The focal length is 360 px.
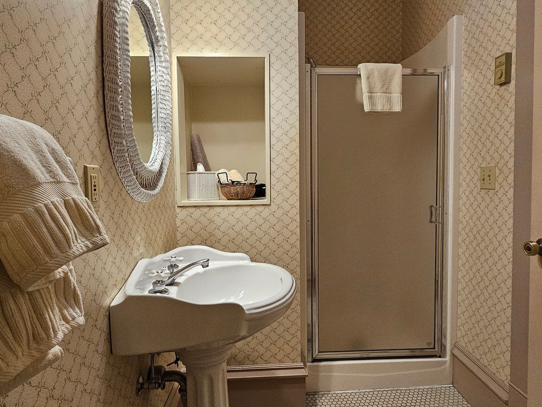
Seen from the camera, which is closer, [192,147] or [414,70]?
[192,147]

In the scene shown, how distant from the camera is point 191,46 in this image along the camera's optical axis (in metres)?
1.70

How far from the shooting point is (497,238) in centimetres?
148

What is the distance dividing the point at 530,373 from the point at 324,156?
1207 millimetres

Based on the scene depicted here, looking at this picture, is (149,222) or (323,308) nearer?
(149,222)

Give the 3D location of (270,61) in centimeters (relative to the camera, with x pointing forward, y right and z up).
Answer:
(168, 0, 66)

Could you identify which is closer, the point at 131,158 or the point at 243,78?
the point at 131,158

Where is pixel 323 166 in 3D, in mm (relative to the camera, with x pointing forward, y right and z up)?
(1833, 273, 191)

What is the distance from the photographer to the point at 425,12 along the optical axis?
2091mm

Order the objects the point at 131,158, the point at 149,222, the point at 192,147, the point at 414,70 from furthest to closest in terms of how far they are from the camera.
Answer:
the point at 414,70 → the point at 192,147 → the point at 149,222 → the point at 131,158

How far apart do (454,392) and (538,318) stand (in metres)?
0.82

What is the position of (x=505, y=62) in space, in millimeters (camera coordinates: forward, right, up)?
(1370, 921, 554)

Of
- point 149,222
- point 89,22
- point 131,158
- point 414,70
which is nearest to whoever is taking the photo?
point 89,22

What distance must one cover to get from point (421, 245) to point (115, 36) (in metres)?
1.64

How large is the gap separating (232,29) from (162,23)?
0.36m

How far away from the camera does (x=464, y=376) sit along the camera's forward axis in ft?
5.72

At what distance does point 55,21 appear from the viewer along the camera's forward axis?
794 millimetres

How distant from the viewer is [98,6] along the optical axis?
1011 mm

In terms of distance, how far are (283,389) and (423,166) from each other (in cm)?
130

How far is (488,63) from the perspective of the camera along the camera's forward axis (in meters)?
1.50

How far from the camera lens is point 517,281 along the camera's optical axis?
1346 millimetres

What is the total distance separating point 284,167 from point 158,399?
1.09m

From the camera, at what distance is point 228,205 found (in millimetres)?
1738
